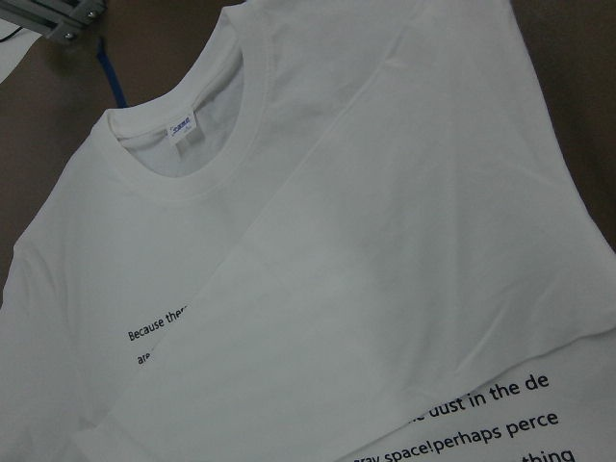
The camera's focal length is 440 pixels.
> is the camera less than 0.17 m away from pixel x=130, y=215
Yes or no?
no
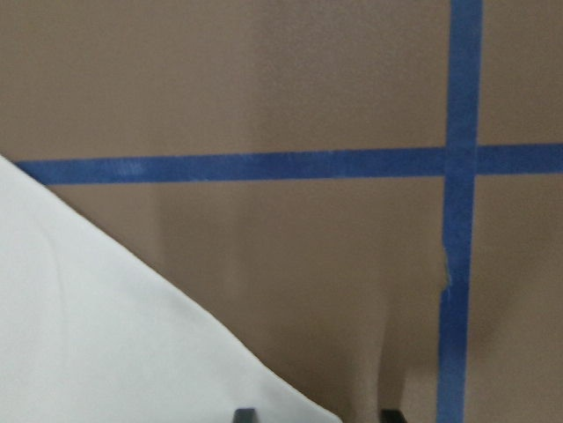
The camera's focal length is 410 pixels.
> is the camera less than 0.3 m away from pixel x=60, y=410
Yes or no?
yes
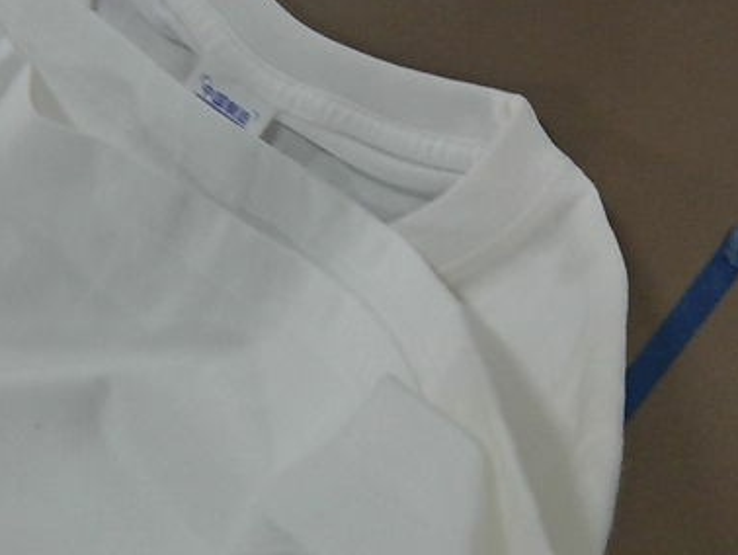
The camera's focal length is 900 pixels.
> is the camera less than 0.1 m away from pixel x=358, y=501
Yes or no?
no
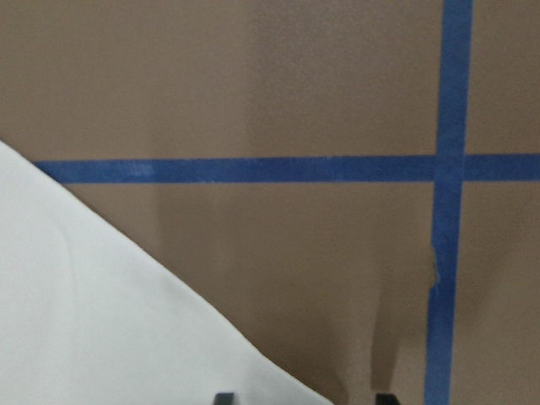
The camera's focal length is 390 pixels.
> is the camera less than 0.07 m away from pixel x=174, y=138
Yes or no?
no
